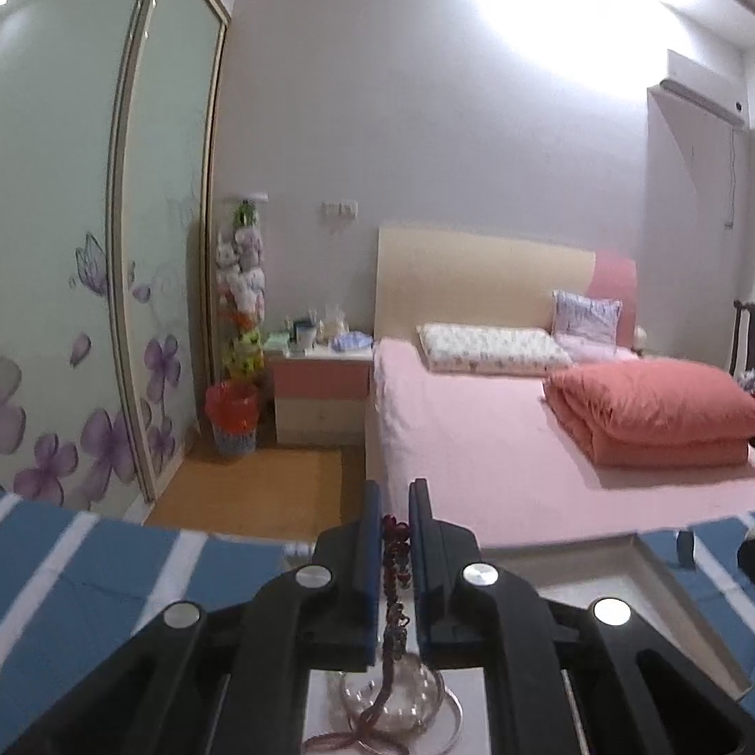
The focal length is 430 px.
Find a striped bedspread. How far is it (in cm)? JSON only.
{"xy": [718, 586], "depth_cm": 30.1}
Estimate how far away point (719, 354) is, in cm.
237.0
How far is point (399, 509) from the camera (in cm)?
95.7
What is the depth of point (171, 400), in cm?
166.0
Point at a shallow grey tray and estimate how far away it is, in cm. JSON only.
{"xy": [576, 574], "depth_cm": 33.3}
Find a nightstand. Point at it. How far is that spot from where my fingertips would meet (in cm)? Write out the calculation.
Where the fingertips would meet: pixel (394, 500), depth ≈ 13.1 cm
Nightstand: pixel (321, 389), depth ≈ 188.1 cm
Forward = object depth - fingertip depth = 188.1 - 13.1 = 175.0 cm
Right of the fingertips ≈ -33.0 cm
Down from the fingertips ≈ -3.4 cm
Distance = √(forward² + right² + down²) = √(175.0² + (-33.0)² + (-3.4)²) = 178.1 cm
